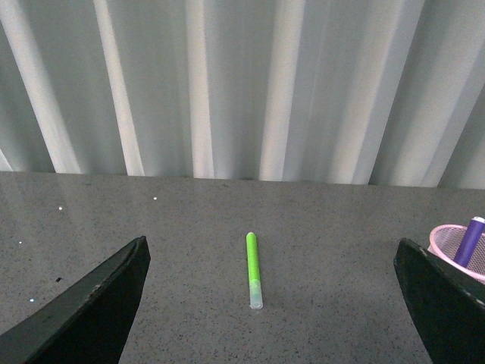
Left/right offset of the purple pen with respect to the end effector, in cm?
right 29.0 centimeters
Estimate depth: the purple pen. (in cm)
~38.5 centimeters
